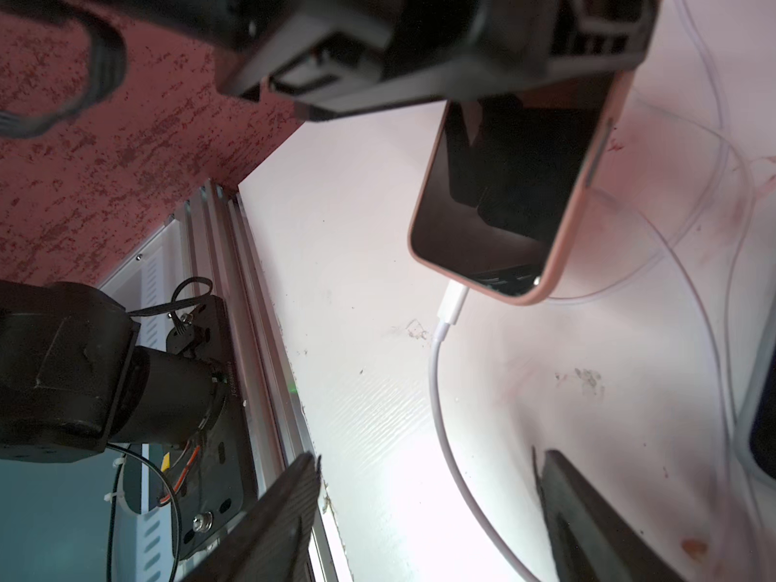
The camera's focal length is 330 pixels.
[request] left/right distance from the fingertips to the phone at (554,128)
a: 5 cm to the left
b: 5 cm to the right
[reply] b: 5 cm to the right
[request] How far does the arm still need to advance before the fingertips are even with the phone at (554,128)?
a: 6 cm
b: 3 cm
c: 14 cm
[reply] a: 6 cm
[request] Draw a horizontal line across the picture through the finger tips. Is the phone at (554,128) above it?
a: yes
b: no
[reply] a: yes
